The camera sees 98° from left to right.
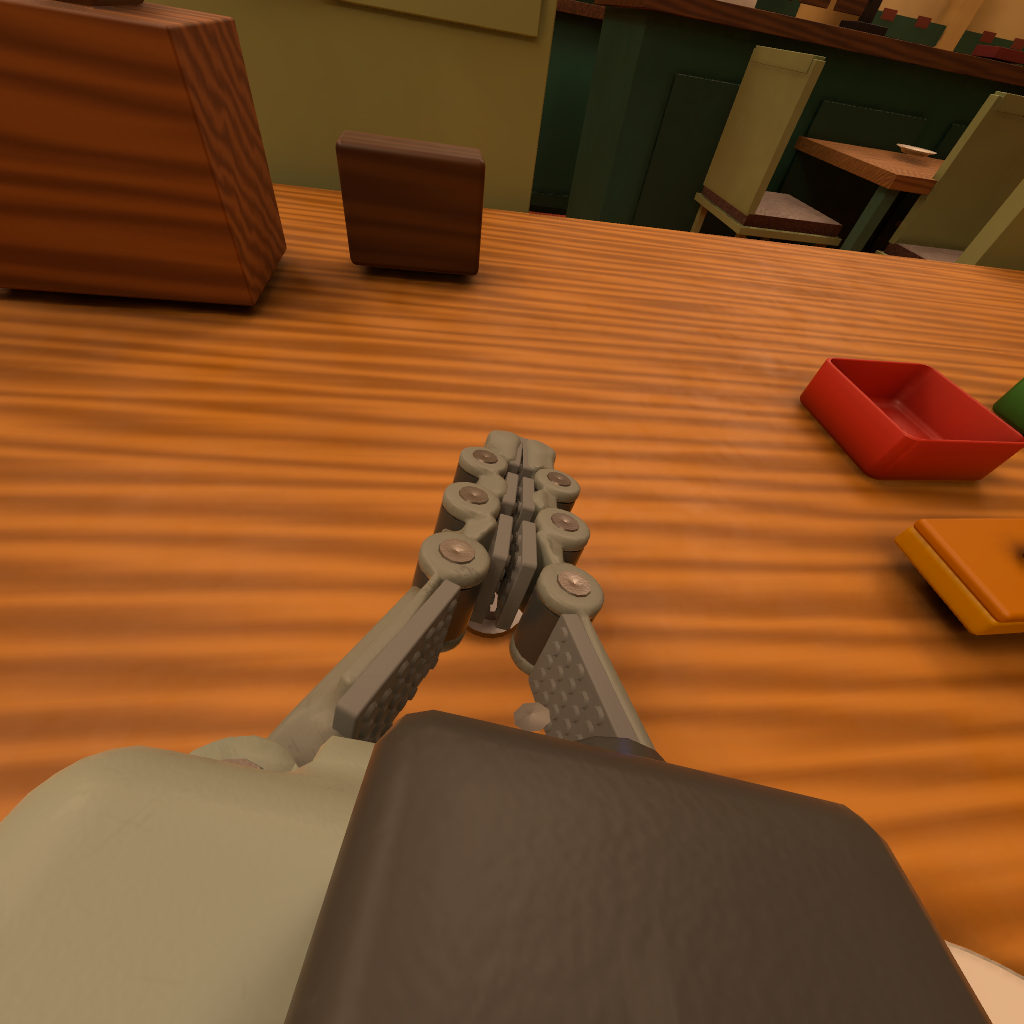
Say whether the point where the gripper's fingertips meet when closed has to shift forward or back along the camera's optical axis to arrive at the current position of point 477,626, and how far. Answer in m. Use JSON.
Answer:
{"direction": "forward", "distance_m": 0.063}

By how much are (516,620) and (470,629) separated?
2.3cm

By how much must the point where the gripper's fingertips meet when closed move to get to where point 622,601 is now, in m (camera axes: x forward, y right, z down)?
(0.089, 0.060, 0.058)

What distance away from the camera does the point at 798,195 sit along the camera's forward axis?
245.3cm

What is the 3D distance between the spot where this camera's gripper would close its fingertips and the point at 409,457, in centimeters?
15.9

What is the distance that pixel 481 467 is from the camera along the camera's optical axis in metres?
0.127

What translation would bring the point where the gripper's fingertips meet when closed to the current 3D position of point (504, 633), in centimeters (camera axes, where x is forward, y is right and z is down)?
(6.6, -0.4, 6.8)

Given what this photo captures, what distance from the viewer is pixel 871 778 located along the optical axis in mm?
195

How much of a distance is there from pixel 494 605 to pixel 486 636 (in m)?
0.016

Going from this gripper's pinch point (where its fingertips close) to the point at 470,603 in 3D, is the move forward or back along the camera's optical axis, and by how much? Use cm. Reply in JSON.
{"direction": "back", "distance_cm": 5.6}

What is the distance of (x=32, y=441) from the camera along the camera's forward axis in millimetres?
258

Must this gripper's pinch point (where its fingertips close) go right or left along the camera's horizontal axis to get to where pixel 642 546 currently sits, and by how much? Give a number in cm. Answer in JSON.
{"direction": "right", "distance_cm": 7.9}

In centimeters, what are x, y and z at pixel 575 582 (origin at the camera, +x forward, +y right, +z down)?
(9.5, 1.4, 1.5)

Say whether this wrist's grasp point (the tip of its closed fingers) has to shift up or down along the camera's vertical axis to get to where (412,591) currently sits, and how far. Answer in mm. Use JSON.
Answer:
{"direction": "down", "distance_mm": 25}

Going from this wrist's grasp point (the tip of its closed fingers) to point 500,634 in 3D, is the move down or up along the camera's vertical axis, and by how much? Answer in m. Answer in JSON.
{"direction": "down", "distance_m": 0.069}

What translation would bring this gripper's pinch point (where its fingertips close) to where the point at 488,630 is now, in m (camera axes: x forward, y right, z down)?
(0.063, -0.011, 0.066)

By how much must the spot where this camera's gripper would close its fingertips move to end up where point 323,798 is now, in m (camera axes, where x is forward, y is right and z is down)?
(-0.112, -0.016, 0.034)

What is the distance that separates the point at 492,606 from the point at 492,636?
0.61 inches

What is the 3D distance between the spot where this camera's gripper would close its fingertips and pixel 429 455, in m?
0.157

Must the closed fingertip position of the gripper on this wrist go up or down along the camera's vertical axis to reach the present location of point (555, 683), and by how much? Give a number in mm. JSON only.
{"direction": "down", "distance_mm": 43}
